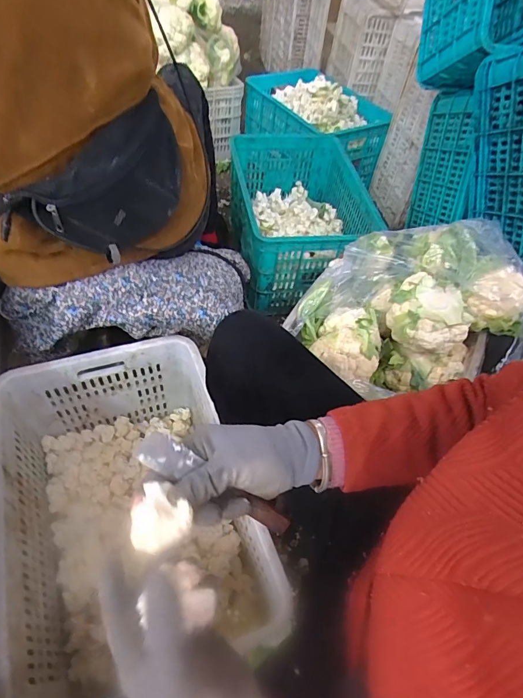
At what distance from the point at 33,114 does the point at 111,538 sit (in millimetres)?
634

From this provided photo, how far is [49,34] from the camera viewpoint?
0.495 meters

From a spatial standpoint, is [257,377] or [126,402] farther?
[126,402]

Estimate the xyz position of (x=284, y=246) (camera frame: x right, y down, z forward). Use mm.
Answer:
(56, -247, 1013)

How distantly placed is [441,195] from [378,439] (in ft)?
3.302

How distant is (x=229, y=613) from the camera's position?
2.117 ft

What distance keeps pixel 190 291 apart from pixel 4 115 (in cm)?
32.2

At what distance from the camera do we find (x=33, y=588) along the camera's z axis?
0.558m

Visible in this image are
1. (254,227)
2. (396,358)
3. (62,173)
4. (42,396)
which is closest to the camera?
(62,173)

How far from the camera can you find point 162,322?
673 millimetres

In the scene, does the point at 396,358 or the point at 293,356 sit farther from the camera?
the point at 396,358

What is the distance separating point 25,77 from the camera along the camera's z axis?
19.64 inches

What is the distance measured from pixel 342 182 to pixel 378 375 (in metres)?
0.716

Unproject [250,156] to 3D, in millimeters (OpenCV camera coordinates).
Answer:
(-38, -624, 1377)

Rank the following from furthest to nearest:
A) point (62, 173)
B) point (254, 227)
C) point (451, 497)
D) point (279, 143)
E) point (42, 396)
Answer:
point (279, 143) > point (254, 227) > point (42, 396) > point (62, 173) > point (451, 497)

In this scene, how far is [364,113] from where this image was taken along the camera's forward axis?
1.639 metres

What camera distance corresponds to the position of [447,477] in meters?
0.215

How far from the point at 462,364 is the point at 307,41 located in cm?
224.5

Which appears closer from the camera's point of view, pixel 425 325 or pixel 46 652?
pixel 46 652

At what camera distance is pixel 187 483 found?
0.300 meters

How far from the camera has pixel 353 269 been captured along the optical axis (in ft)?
2.755

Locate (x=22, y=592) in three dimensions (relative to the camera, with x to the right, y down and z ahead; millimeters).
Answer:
(-336, 343, 524)

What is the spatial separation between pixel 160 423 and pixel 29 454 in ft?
0.863
